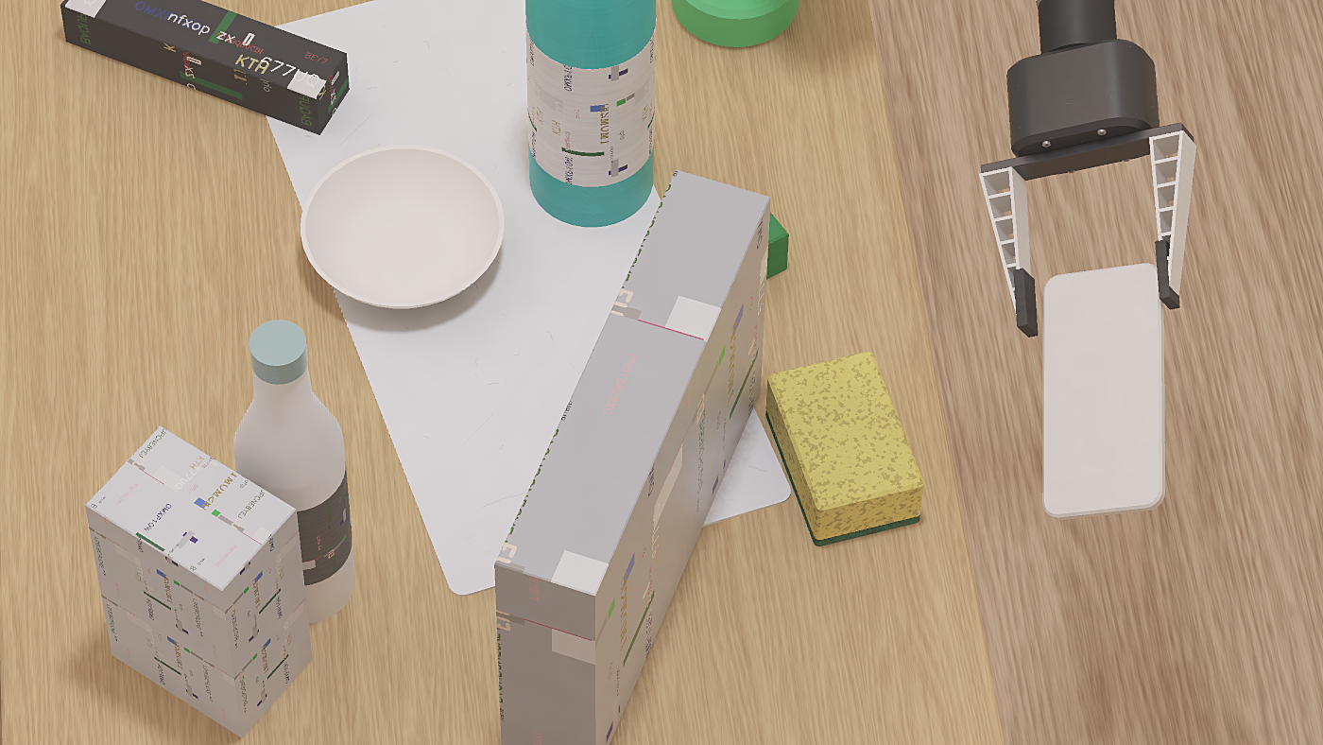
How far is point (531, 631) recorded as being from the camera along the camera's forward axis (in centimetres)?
222.1

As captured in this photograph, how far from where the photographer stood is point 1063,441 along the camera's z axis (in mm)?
2386

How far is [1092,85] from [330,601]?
1.740 ft

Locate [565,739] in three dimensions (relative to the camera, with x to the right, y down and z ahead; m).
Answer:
(-0.053, 0.201, 2.300)

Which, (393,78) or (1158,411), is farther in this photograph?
(393,78)

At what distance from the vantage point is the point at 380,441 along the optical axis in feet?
8.049

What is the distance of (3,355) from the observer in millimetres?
2486

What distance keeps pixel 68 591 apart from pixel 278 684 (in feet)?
0.468

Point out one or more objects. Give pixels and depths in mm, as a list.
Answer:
- bowl (402,226): 2538 mm
- box (200,580): 2218 mm

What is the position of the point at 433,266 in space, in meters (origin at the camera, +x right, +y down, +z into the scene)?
(-0.137, -0.064, 2.521)

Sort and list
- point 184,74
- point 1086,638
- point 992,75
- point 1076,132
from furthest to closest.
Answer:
point 992,75
point 1086,638
point 184,74
point 1076,132

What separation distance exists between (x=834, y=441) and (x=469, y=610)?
0.758 feet

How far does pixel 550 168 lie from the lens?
251.1 cm

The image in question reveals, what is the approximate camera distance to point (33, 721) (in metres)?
2.341

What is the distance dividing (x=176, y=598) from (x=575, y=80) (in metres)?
0.401

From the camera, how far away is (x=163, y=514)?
88.09 inches

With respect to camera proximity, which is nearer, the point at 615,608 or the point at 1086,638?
the point at 615,608

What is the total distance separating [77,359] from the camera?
2.485m
